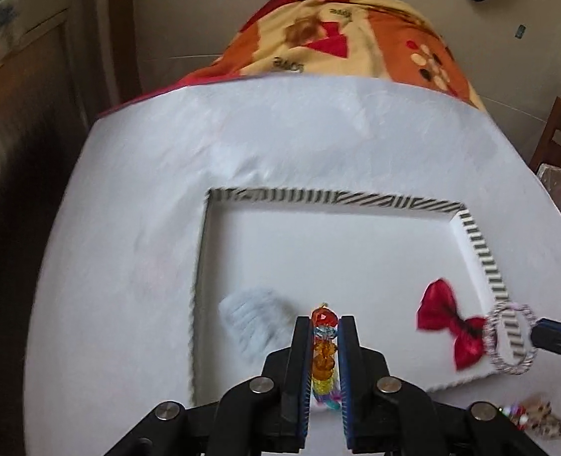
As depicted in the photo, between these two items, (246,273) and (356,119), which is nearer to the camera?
(246,273)

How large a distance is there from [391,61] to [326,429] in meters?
0.601

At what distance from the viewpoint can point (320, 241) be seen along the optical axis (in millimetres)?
343

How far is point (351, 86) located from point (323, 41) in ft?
0.393

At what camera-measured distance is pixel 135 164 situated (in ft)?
1.263

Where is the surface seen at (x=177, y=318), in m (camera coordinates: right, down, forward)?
(-0.101, 0.085, 0.274)

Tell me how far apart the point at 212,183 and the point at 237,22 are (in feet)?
1.613

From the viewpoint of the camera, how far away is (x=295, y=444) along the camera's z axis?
0.202ft

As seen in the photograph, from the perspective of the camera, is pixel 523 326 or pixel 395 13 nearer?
pixel 523 326

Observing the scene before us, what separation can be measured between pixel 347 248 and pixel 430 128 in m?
0.286

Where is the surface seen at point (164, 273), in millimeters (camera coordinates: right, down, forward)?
(-122, 45, 302)

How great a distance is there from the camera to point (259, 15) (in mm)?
553

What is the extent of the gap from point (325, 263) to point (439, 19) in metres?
0.723

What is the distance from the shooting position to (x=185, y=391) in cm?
23.2

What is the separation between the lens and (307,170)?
0.402 metres

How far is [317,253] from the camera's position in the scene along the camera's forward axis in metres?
0.332

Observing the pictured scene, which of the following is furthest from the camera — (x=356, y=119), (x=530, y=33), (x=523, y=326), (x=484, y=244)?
(x=530, y=33)

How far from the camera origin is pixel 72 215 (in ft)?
1.090

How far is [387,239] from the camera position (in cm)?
35.3

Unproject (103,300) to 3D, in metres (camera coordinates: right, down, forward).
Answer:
(-0.187, 0.071, 0.274)

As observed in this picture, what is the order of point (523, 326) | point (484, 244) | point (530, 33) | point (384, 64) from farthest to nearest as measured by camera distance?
point (530, 33) → point (384, 64) → point (484, 244) → point (523, 326)

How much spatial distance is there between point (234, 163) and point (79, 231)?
8.63 inches

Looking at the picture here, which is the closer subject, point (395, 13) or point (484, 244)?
point (484, 244)
